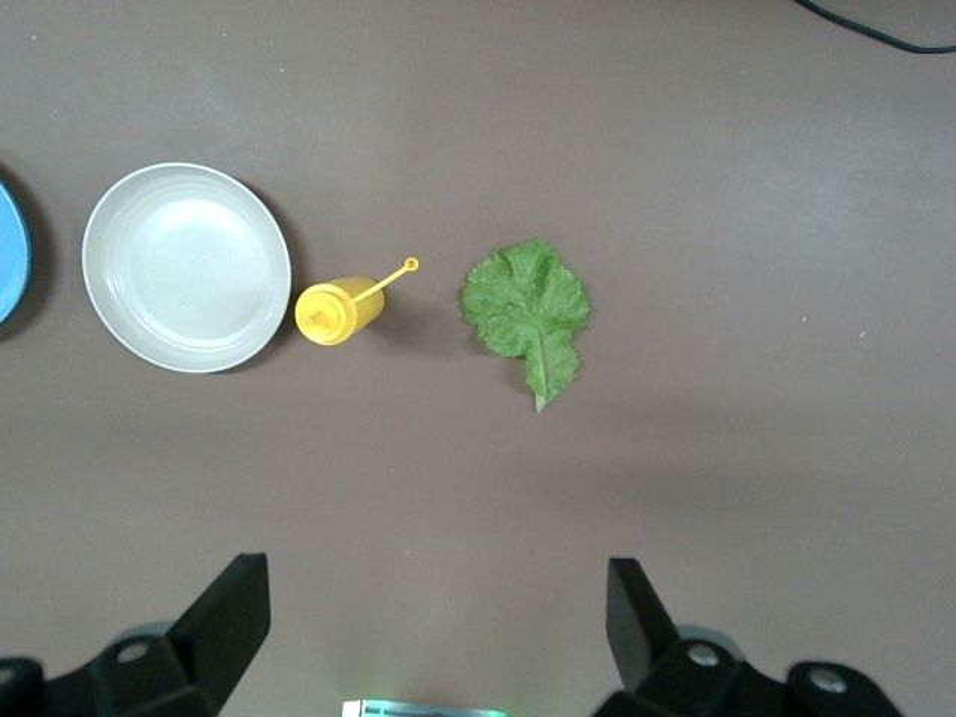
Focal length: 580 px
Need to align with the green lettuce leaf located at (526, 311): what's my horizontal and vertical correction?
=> right: 5.9 cm, up: 6.1 cm
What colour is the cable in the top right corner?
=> Black
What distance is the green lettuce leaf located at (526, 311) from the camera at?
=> roughly 57.1 cm
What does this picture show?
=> A white plate, a small yellow bottle and a green leaf lie on a plain grey-brown surface, with part of a blue object at the left edge and two black gripper fingers at the bottom.
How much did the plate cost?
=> The photo doesn't show what the plate cost.
